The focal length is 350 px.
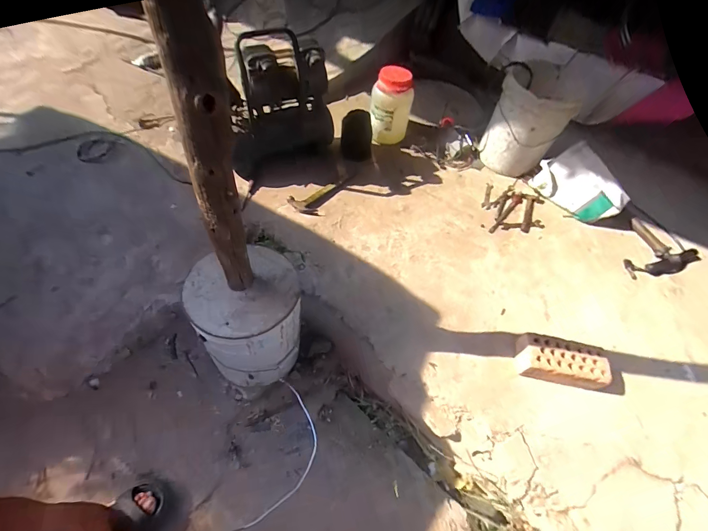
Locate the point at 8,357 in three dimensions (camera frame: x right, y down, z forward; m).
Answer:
(-1.064, 0.282, 1.078)

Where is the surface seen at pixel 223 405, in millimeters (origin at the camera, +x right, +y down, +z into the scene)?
(-408, 437, 1094)

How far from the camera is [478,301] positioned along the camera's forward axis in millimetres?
1166

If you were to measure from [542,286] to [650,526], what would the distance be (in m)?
0.679

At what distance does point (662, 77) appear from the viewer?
1395mm

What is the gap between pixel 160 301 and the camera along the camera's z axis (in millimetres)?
1180

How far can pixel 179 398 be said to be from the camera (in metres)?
1.105

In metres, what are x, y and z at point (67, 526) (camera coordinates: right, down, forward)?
(-0.313, 0.286, 0.382)

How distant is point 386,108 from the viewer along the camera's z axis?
1458 mm

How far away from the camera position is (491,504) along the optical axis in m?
1.014

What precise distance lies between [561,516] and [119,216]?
1.767 m

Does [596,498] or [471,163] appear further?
[471,163]

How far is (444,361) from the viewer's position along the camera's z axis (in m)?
1.059

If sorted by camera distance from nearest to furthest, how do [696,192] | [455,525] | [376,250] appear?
1. [455,525]
2. [376,250]
3. [696,192]

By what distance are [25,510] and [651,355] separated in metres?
1.493

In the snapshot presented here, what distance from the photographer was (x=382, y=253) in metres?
1.270

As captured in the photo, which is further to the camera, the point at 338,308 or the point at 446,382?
the point at 338,308

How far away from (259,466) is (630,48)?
2.059 meters

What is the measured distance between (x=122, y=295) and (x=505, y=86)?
1575 millimetres

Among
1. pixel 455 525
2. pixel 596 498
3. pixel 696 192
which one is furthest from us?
pixel 696 192

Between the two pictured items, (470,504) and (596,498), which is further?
(470,504)

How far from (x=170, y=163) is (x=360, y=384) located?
1.214 m

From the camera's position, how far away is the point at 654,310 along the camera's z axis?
1200 millimetres
